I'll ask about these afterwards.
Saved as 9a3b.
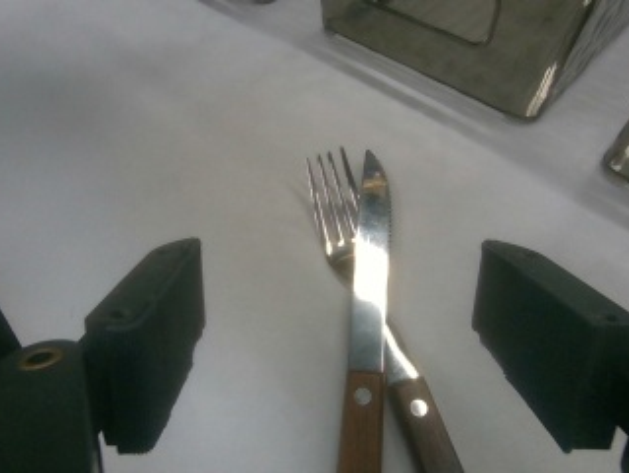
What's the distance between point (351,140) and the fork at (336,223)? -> Roughly 54mm
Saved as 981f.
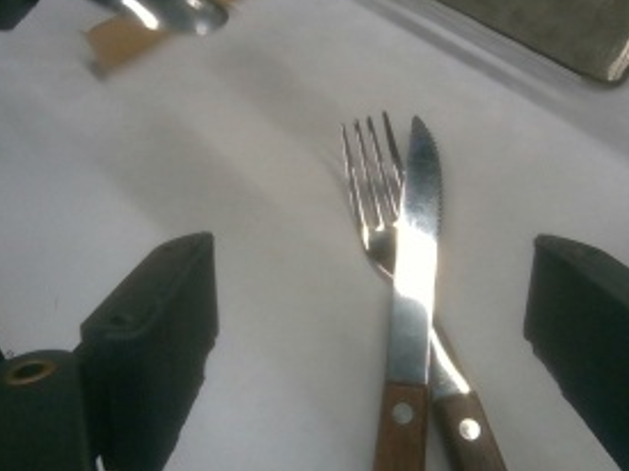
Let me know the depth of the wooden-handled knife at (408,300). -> Roughly 163mm
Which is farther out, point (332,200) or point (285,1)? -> Point (285,1)
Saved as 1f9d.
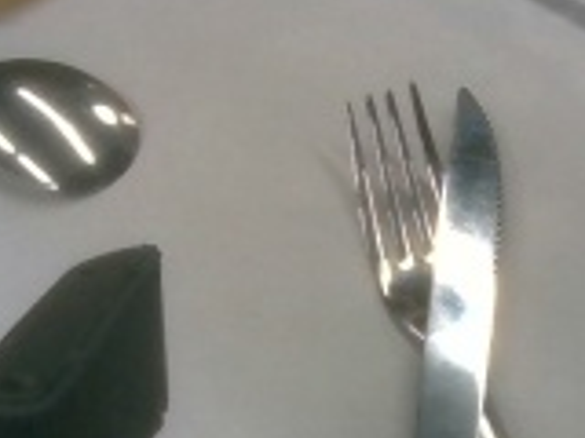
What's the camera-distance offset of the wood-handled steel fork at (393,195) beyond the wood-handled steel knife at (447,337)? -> Roughly 31mm
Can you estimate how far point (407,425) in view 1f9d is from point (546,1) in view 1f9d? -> Roughly 136mm
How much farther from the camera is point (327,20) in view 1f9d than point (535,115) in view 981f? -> 36mm
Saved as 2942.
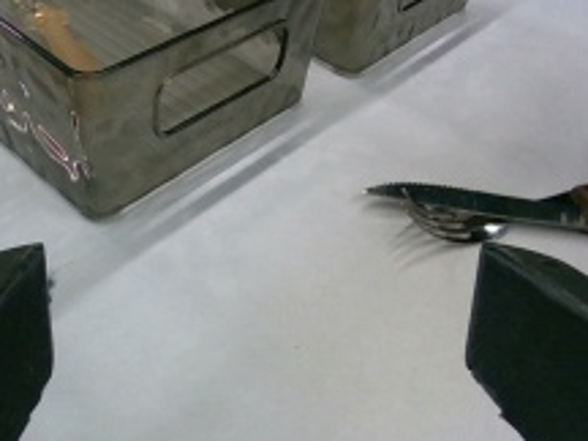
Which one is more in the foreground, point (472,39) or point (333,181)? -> Point (333,181)
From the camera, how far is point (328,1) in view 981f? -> Roughly 258mm
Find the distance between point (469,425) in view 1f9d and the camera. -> Roughly 160mm
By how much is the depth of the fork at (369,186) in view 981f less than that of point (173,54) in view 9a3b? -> 86mm
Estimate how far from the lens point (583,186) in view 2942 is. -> Roughly 314mm
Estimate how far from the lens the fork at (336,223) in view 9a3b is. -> Roughly 199mm
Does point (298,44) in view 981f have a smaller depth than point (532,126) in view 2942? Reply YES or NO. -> YES
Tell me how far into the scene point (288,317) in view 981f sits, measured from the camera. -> Roughly 173mm
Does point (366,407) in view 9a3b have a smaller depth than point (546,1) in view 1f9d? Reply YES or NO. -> YES
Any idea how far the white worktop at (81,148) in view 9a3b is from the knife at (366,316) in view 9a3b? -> Roughly 188mm
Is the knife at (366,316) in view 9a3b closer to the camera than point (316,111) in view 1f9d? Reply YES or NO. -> YES
